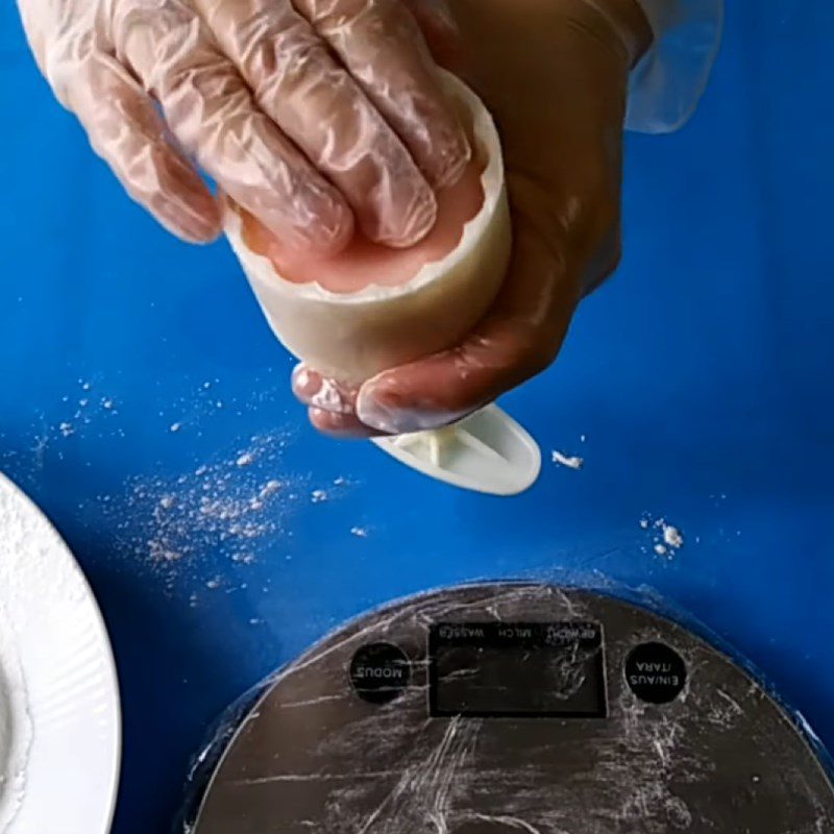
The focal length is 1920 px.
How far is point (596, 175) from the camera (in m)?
0.570
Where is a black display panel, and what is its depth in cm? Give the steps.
Location: (518, 669)
Opposite edges: (431, 667), (604, 671)
Span in pixels = sqrt((604 - 431)**2 + (671 - 667)**2) = 173 px
True span ~ 5.2 cm
Depth = focal length * true span / span in pixels = 1920 * 5.2 / 173 = 57.7 cm
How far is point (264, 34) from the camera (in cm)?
49.2
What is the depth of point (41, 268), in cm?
67.7
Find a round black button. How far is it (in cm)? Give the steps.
Location: (379, 672)
Opposite edges: (360, 696), (400, 648)
Span in pixels = sqrt((400 - 360)**2 + (696 - 648)**2) = 62 px
True span ~ 1.9 cm
Depth = focal length * true span / span in pixels = 1920 * 1.9 / 62 = 58.8 cm
